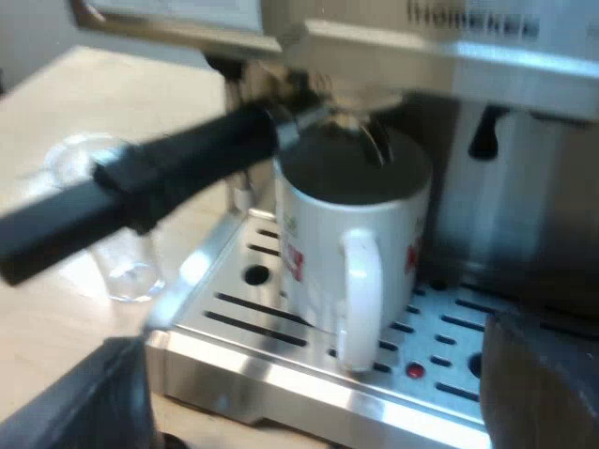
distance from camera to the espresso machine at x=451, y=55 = 7 in
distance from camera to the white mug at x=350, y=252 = 10 in
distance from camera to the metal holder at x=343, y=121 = 11 in
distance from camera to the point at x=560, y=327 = 13 in
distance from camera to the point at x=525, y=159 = 12 in
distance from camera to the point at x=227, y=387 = 13 in
